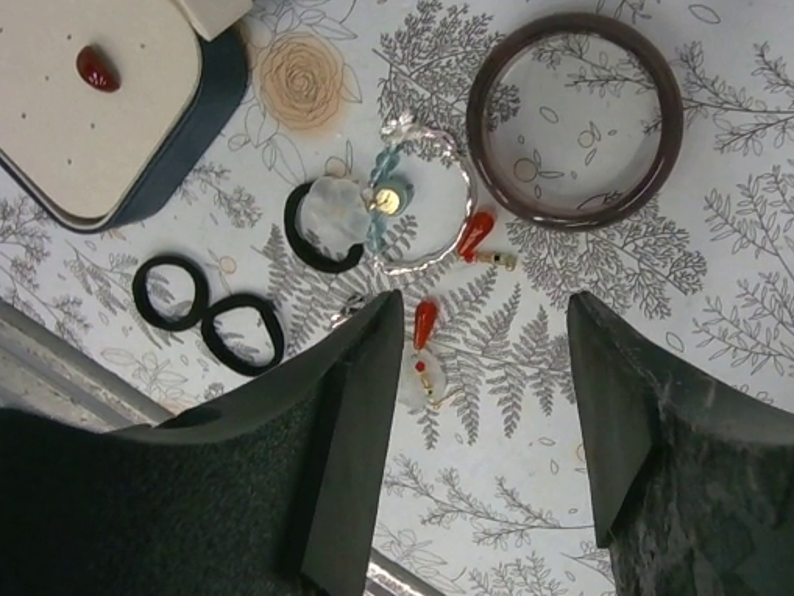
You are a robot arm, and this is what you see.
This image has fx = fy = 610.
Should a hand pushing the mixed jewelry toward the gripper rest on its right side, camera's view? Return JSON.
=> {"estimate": "no"}
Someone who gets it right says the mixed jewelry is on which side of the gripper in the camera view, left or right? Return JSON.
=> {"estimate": "left"}
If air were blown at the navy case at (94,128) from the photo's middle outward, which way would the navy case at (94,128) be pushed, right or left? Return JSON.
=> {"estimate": "left"}
